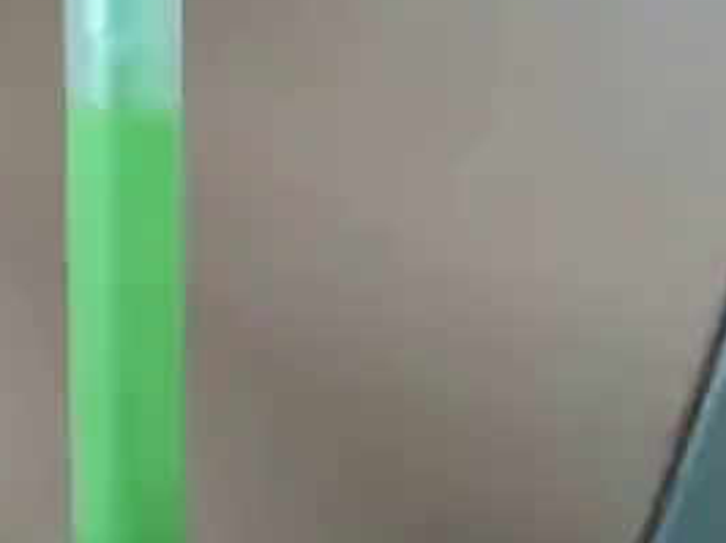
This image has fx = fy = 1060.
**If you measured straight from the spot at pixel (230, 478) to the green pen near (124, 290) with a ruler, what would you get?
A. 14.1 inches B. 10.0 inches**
A

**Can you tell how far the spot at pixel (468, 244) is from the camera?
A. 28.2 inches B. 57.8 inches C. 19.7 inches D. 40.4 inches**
C

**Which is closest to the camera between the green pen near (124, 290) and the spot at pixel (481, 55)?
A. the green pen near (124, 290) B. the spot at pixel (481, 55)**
A

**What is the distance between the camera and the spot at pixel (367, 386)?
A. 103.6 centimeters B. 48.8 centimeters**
B

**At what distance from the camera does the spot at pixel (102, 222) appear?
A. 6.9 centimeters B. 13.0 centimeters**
B

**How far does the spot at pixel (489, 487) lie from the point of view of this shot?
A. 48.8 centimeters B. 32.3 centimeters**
A

